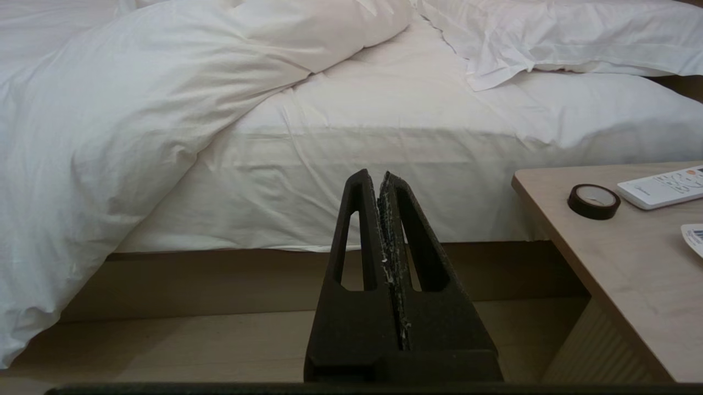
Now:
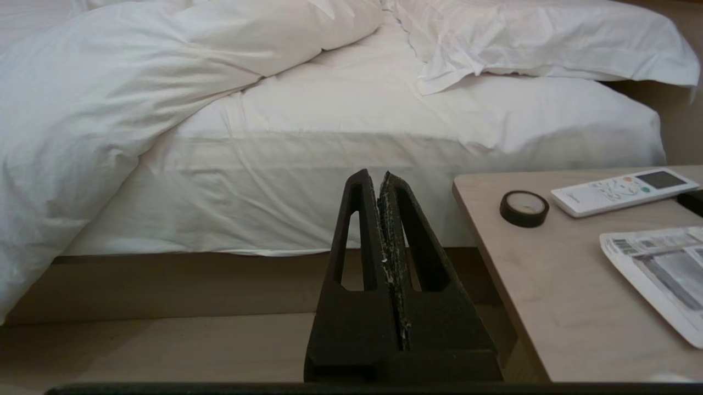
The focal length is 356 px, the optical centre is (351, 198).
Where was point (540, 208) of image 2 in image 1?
[612, 201]
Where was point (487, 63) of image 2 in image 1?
[536, 60]
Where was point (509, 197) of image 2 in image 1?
[578, 190]
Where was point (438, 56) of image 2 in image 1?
[486, 52]
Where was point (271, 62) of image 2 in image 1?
[321, 58]
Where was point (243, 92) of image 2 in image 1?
[294, 88]
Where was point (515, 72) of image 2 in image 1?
[562, 69]
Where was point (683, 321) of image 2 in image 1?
out of view
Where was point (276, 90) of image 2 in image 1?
[328, 86]
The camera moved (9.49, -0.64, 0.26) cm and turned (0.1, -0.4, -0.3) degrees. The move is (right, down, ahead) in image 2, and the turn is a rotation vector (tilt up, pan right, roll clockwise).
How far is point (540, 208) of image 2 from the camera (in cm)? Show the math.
Same point in image 1: (612, 201)
Lens distortion: small
With the camera's turn undone = (612, 201) rotated by (-0.1, 0.4, 0.3) degrees = (616, 203)
Disparity in x = 616 − 540 = 76 px
Pixels from centre = 616 − 351 = 265 px
Depth = (focal length × move right − pixels from centre × move ahead) / disparity = (356 × 9.49 − 265 × 0.26) / 76 = (3378.44 − 68.9) / 76 = 3309.54 / 76 = 43.5 cm
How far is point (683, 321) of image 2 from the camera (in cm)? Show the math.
Same point in image 1: out of view, so can't triangulate
Depth ≈ 30.4 cm
